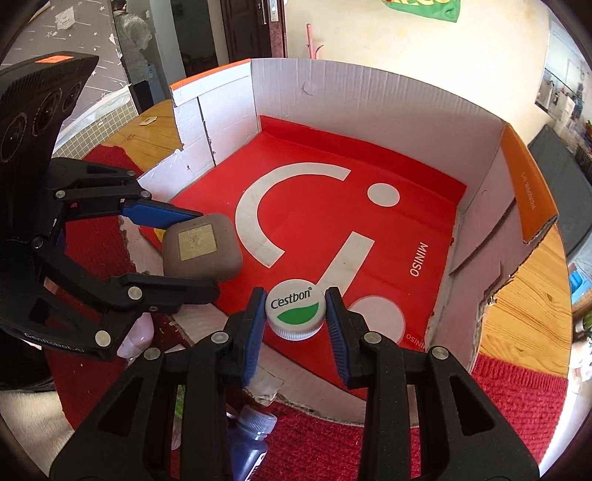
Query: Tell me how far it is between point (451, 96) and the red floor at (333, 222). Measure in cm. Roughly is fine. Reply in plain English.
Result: Point (451, 96) and the red floor at (333, 222) sit about 14 cm from each other.
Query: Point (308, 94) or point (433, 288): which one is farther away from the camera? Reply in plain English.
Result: Of point (308, 94) and point (433, 288), the one farther from the camera is point (308, 94).
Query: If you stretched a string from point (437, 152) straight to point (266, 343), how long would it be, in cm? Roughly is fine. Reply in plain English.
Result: The actual distance between point (437, 152) and point (266, 343) is close to 20 cm.
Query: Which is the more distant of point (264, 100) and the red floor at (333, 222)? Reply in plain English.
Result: Between point (264, 100) and the red floor at (333, 222), the more distant from the lens is point (264, 100).
